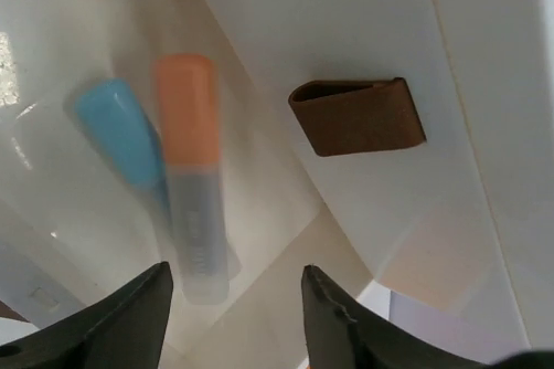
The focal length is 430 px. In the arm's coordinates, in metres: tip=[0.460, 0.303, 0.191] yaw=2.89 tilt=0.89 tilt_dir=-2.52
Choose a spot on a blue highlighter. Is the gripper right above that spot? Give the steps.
Blue highlighter: at (127, 136)
Going straight down, the gripper lands at: (143, 228)
Offset right in the image ≈ -0.009 m
Offset up in the image ≈ 0.044 m
Image right, in the arm's axes = (cos(yaw), sin(yaw)) = (cos(2.89), sin(2.89)) = (-0.969, 0.249)
Image up, in the arm's axes = (-sin(yaw), cos(yaw)) = (-0.249, -0.969)
Move = offset right × image right + offset up × image up = -0.009 × (-0.969, 0.249) + 0.044 × (-0.249, -0.969) = (-0.002, -0.045) m
Goal = tip + move = (0.460, 0.303) + (-0.002, -0.045) = (0.458, 0.258) m
Length of the move = √((-0.002)² + (-0.045)²) = 0.045 m
Lined up (within 0.02 m)? 0.045 ≥ 0.02, so no
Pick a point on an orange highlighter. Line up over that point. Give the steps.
Orange highlighter: at (190, 164)
Going straight down, the gripper lands at: (143, 228)
Offset right in the image ≈ 0.017 m
Offset up in the image ≈ 0.031 m
Image right, in the arm's axes = (cos(yaw), sin(yaw)) = (cos(2.89), sin(2.89)) = (-0.969, 0.249)
Image up, in the arm's axes = (-sin(yaw), cos(yaw)) = (-0.249, -0.969)
Move = offset right × image right + offset up × image up = 0.017 × (-0.969, 0.249) + 0.031 × (-0.249, -0.969) = (-0.024, -0.026) m
Goal = tip + move = (0.460, 0.303) + (-0.024, -0.026) = (0.436, 0.277) m
Length of the move = √((-0.024)² + (-0.026)²) = 0.035 m
Lined up already (within 0.02 m)? 0.035 ≥ 0.02, so no
